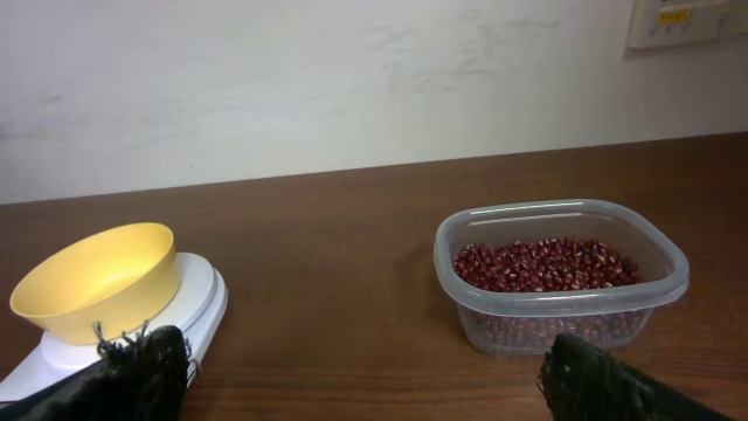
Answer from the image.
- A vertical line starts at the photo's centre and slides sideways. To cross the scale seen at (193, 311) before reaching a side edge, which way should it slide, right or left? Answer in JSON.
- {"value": "left"}
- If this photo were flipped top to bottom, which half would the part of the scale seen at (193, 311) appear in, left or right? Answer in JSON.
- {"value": "left"}
